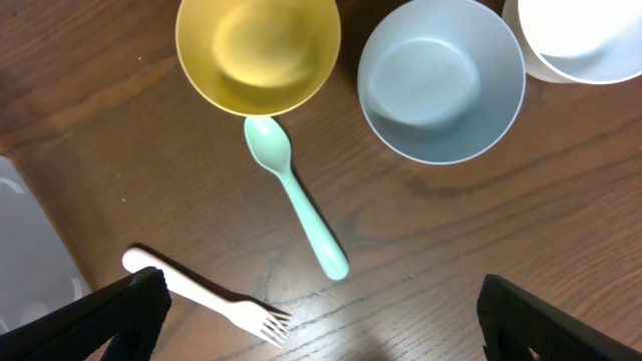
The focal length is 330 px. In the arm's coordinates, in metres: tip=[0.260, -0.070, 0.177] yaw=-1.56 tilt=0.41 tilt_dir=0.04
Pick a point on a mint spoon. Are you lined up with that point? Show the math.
Mint spoon: at (296, 201)
Where the gripper would land: (321, 214)
Error right in the image ≈ -0.021 m
Error up in the image ≈ 0.012 m
Image right, in the arm's axes = (cos(yaw), sin(yaw)) = (cos(-1.56), sin(-1.56)) = (0.011, -1.000)
Image up, in the arm's axes = (-sin(yaw), cos(yaw)) = (1.000, 0.011)
Move = error right × image right + error up × image up = -0.021 × (0.011, -1.000) + 0.012 × (1.000, 0.011) = (0.012, 0.021) m
New position = tip + move = (0.260, -0.070) + (0.012, 0.021) = (0.272, -0.049) m
Distance to move = √(0.012² + 0.021²) = 0.024 m
Lined up (within 0.02 m)? 0.024 ≥ 0.02, so no
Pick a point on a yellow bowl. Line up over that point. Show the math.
Yellow bowl: at (259, 52)
Where the gripper would land: (321, 214)
Error right in the image ≈ -0.054 m
Error up in the image ≈ 0.139 m
Image right, in the arm's axes = (cos(yaw), sin(yaw)) = (cos(-1.56), sin(-1.56)) = (0.011, -1.000)
Image up, in the arm's axes = (-sin(yaw), cos(yaw)) = (1.000, 0.011)
Move = error right × image right + error up × image up = -0.054 × (0.011, -1.000) + 0.139 × (1.000, 0.011) = (0.138, 0.056) m
New position = tip + move = (0.260, -0.070) + (0.138, 0.056) = (0.398, -0.014) m
Distance to move = √(0.138² + 0.056²) = 0.149 m
Lined up before the move (within 0.02 m)? 0.149 ≥ 0.02, so no
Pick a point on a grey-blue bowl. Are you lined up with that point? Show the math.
Grey-blue bowl: at (440, 81)
Where the gripper would land: (321, 214)
Error right in the image ≈ 0.101 m
Error up in the image ≈ 0.114 m
Image right, in the arm's axes = (cos(yaw), sin(yaw)) = (cos(-1.56), sin(-1.56)) = (0.011, -1.000)
Image up, in the arm's axes = (-sin(yaw), cos(yaw)) = (1.000, 0.011)
Move = error right × image right + error up × image up = 0.101 × (0.011, -1.000) + 0.114 × (1.000, 0.011) = (0.115, -0.100) m
New position = tip + move = (0.260, -0.070) + (0.115, -0.100) = (0.375, -0.170) m
Distance to move = √(0.115² + (-0.100)²) = 0.152 m
Lined up (within 0.02 m)? 0.152 ≥ 0.02, so no
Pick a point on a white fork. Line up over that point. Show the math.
White fork: at (210, 295)
Where the gripper would land: (321, 214)
Error right in the image ≈ -0.098 m
Error up in the image ≈ -0.073 m
Image right, in the arm's axes = (cos(yaw), sin(yaw)) = (cos(-1.56), sin(-1.56)) = (0.011, -1.000)
Image up, in the arm's axes = (-sin(yaw), cos(yaw)) = (1.000, 0.011)
Move = error right × image right + error up × image up = -0.098 × (0.011, -1.000) + (-0.073) × (1.000, 0.011) = (-0.074, 0.097) m
New position = tip + move = (0.260, -0.070) + (-0.074, 0.097) = (0.186, 0.027) m
Distance to move = √((-0.074)² + 0.097²) = 0.122 m
Lined up before the move (within 0.02 m)? 0.122 ≥ 0.02, so no
